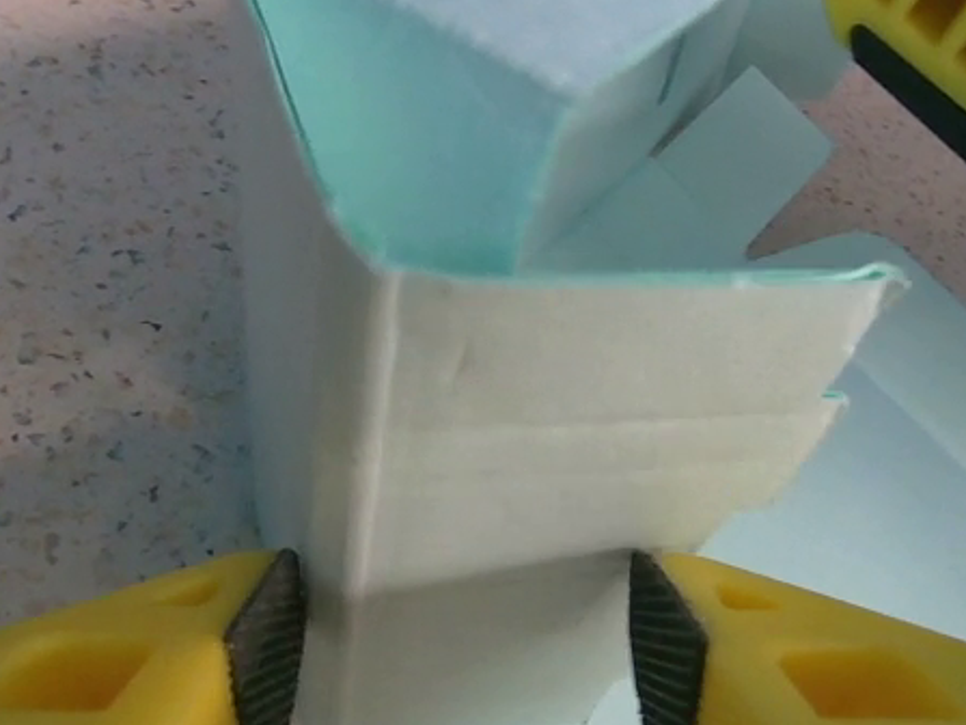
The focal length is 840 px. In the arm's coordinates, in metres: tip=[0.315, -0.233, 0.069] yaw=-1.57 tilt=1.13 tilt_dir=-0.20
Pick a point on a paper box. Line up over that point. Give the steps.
Paper box: at (501, 406)
Going straight down, the gripper lands at: (466, 596)
Offset right in the picture: about -0.010 m (as if seen from straight overhead; perspective puts the point's pixel right of the landing spot)
Offset up in the picture: about 0.008 m
Picture right, in the arm's axes = (cos(yaw), sin(yaw)) = (cos(-1.57), sin(-1.57)) = (0.001, -1.000)
Picture up, in the arm's axes = (-sin(yaw), cos(yaw)) = (1.000, 0.001)
Move = offset right * picture right + offset up * picture up = -0.010 * (0.001, -1.000) + 0.008 * (1.000, 0.001) = (0.008, 0.010) m
Goal = tip + move = (0.315, -0.233) + (0.008, 0.010) = (0.323, -0.223) m
Length of the move = sqrt(0.008^2 + 0.010^2) = 0.013 m
Lined up already (within 0.02 m)? 0.013 < 0.02, so yes
